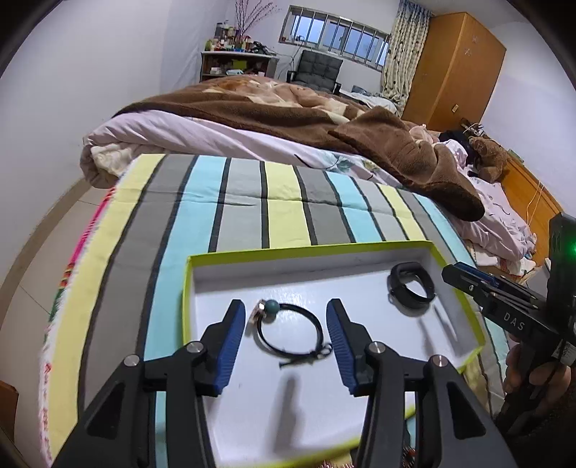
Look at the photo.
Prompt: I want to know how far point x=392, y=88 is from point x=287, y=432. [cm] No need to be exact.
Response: 270 cm

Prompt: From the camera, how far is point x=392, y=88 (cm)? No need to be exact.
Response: 171 cm

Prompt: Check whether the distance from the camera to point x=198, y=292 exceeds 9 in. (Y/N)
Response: N

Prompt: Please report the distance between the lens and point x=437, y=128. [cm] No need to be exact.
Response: 139 cm

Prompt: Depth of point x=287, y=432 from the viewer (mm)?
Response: 112 mm

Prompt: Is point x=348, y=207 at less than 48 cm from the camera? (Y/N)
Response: Y

